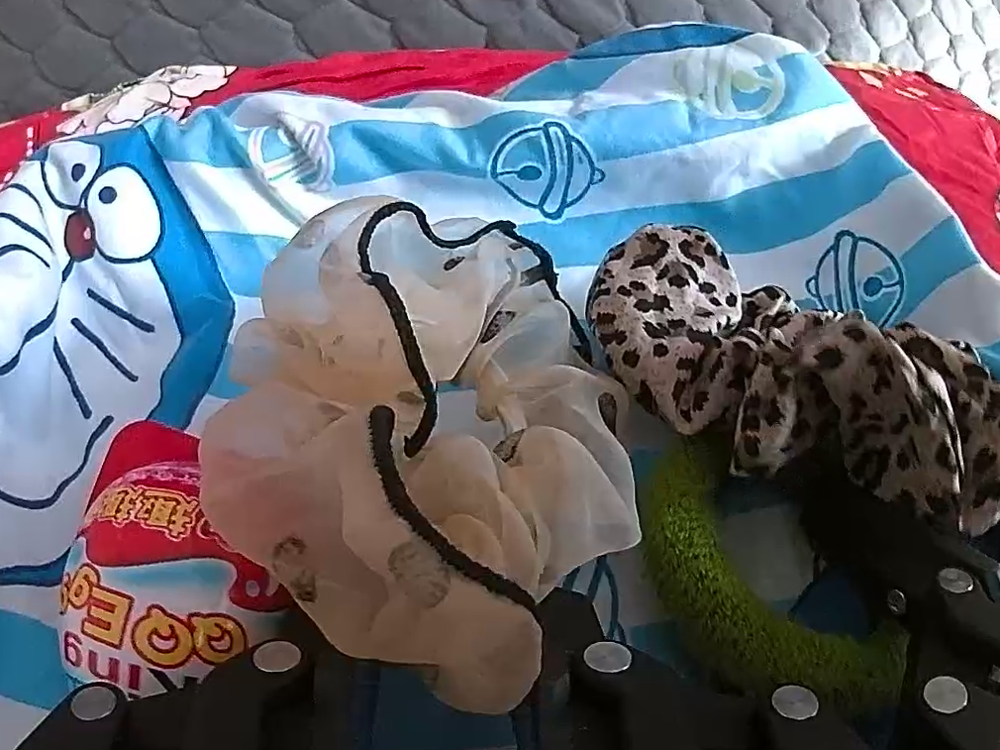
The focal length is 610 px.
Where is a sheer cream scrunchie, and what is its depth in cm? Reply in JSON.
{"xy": [417, 522], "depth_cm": 7.6}
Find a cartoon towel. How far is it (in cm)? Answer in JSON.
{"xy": [98, 294], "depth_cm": 16.8}
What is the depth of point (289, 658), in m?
0.075
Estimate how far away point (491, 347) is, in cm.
12.3
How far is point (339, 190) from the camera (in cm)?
19.2
